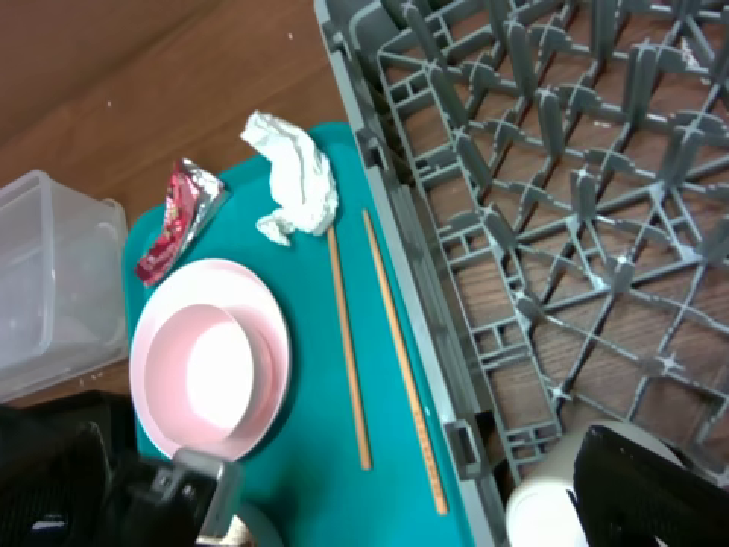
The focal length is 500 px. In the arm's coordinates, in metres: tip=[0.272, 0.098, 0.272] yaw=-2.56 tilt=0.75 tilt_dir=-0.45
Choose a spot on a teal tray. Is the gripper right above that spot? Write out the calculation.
Teal tray: pixel (334, 503)
Going straight down, the gripper lands at: (515, 393)
Offset right in the image ≈ -0.141 m
Offset up in the image ≈ -0.088 m
Image right, in the arm's axes = (cos(yaw), sin(yaw)) = (cos(-2.56), sin(-2.56)) = (-0.836, -0.549)
Image up, in the arm's axes = (-sin(yaw), cos(yaw)) = (0.549, -0.836)
Move = offset right × image right + offset up × image up = -0.141 × (-0.836, -0.549) + (-0.088) × (0.549, -0.836) = (0.070, 0.151) m
Goal = tip + move = (0.272, 0.098) + (0.070, 0.151) = (0.342, 0.249) m
Distance to move = √(0.070² + 0.151²) = 0.166 m
Lined up (within 0.02 m)? 0.166 ≥ 0.02, so no
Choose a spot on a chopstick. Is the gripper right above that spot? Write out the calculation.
Chopstick: pixel (412, 385)
Going straight down, the gripper lands at: (515, 393)
Offset right in the image ≈ -0.073 m
Offset up in the image ≈ 0.004 m
Image right, in the arm's axes = (cos(yaw), sin(yaw)) = (cos(-2.56), sin(-2.56)) = (-0.836, -0.549)
Image up, in the arm's axes = (-sin(yaw), cos(yaw)) = (0.549, -0.836)
Move = offset right × image right + offset up × image up = -0.073 × (-0.836, -0.549) + 0.004 × (0.549, -0.836) = (0.063, 0.037) m
Goal = tip + move = (0.272, 0.098) + (0.063, 0.037) = (0.335, 0.135) m
Distance to move = √(0.063² + 0.037²) = 0.073 m
Lined up (within 0.02 m)? 0.073 ≥ 0.02, so no
